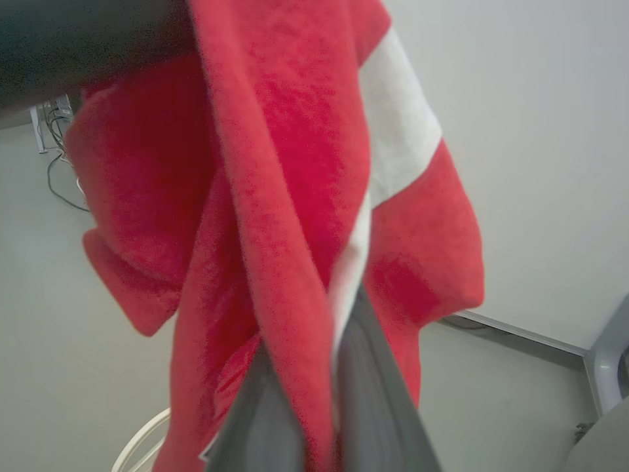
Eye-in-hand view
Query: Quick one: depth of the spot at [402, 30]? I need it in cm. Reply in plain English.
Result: The spot at [402, 30] sits 49.6 cm from the camera.
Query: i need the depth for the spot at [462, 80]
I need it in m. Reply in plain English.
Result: The estimated depth of the spot at [462, 80] from the camera is 0.491 m.
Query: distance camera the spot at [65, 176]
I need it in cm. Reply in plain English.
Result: Measured from the camera, the spot at [65, 176] is 144.3 cm away.
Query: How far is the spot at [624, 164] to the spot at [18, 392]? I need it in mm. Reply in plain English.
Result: Going straight from the spot at [624, 164] to the spot at [18, 392] covers 1104 mm.
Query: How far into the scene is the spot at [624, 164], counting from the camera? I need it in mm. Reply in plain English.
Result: Relative to the camera, the spot at [624, 164] sits at a depth of 438 mm.
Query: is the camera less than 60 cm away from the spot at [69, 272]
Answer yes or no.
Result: no
